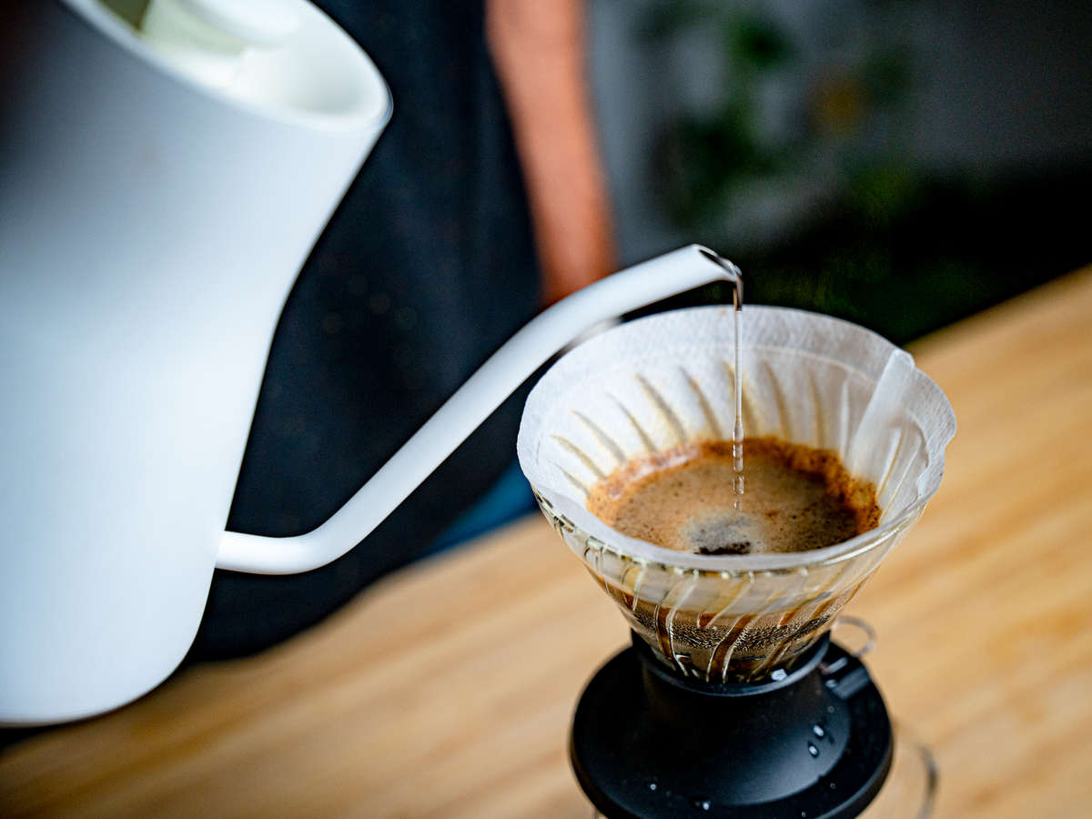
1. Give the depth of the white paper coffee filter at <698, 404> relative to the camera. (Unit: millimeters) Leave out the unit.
443
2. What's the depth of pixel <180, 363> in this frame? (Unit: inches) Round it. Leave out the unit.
13
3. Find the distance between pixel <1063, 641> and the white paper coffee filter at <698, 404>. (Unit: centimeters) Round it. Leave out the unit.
19
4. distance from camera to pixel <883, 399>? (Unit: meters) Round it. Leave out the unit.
0.41
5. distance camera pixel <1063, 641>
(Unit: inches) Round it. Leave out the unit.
21
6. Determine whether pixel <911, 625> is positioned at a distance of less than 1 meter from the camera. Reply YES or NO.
YES.
